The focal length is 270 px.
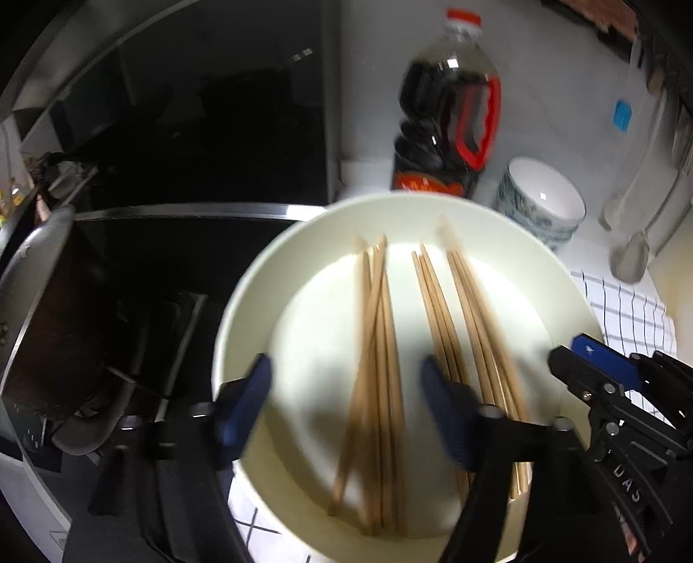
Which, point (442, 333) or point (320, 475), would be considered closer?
point (320, 475)

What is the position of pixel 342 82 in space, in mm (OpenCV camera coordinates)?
(-5, -250, 250)

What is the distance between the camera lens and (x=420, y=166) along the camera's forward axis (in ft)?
0.753

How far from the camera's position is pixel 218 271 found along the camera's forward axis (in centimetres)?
27.6

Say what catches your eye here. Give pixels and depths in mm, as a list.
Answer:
- cream plate (303, 243): 206 mm
- dark stove (173, 260): 287 mm

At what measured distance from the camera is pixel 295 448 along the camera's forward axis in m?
0.157

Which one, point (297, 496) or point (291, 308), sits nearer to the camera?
point (297, 496)

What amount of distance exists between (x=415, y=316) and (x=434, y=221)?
0.094 meters

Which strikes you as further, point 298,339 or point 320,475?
point 298,339

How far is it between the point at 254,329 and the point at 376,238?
0.138m

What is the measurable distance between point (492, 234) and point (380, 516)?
25.5cm

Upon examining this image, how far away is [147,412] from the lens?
0.176 metres

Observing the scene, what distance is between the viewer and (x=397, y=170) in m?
0.254

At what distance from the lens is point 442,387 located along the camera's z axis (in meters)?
0.093

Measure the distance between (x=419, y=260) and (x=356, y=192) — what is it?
0.521ft

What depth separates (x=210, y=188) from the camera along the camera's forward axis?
309 millimetres

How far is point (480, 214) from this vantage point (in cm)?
22.0

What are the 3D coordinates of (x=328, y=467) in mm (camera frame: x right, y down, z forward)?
(-12, 120, 150)
